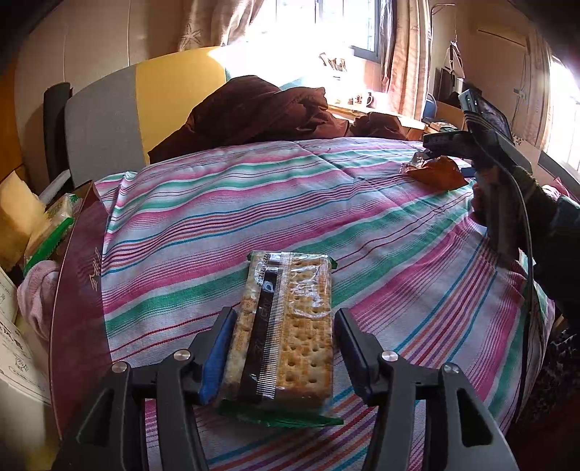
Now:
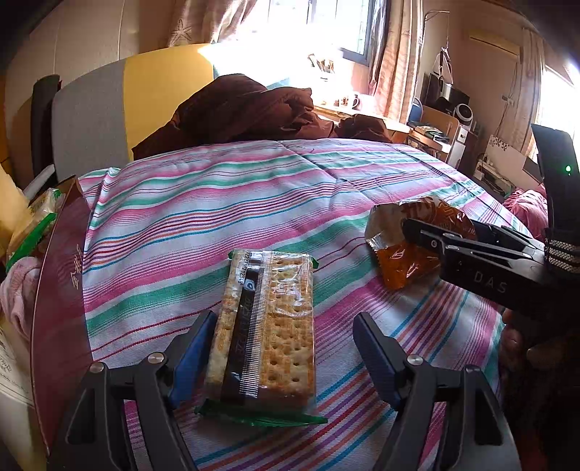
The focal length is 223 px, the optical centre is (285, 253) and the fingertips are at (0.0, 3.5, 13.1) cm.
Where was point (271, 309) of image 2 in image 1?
[290, 310]
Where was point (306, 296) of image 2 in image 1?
[325, 298]
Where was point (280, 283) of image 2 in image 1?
[298, 285]
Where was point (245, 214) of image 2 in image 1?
[263, 216]
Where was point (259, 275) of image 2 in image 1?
[278, 277]
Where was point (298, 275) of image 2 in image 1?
[317, 276]
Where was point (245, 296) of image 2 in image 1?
[264, 297]
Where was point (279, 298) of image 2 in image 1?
[297, 299]
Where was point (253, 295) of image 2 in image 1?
[271, 296]
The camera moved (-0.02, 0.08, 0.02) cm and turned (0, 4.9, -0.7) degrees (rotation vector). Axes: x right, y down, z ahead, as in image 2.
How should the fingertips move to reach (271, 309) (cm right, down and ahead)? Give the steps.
In image 1: (290, 310)
Lens distortion: small
Corrected for the turn = (290, 310) rotated by (0, -4.9, 0.7) degrees = (270, 310)
Parallax in x = 270 - 271 = -1 px, too small to triangulate
Depth ≈ 10.8 cm
Right of the camera = (x - centre x) × depth / focal length = (271 - 285) × 10.8 / 223 = -0.7 cm
Down from the camera = (y - centre y) × depth / focal length = (309 - 253) × 10.8 / 223 = 2.7 cm
From the fingertips = (right, down, depth) - fingertips = (-0.7, 2.7, 10.8) - (0.0, 3.5, 13.1) = (-0.7, -0.8, -2.3) cm
Would closing now pinch that exact spot? maybe
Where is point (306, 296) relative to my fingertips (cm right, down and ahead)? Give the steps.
In image 1: (325, 298)
Lens distortion: small
Corrected for the turn = (325, 298) rotated by (0, -4.9, 0.7) degrees = (305, 298)
Parallax in y = 298 - 296 = 2 px, too small to triangulate
Depth ≈ 11.5 cm
Right of the camera = (x - centre x) × depth / focal length = (306 - 285) × 11.5 / 223 = 1.1 cm
Down from the camera = (y - centre y) × depth / focal length = (296 - 253) × 11.5 / 223 = 2.2 cm
From the fingertips = (right, down, depth) - fingertips = (1.1, 2.2, 11.5) - (0.0, 3.5, 13.1) = (1.1, -1.3, -1.6) cm
Would closing now pinch that exact spot? maybe
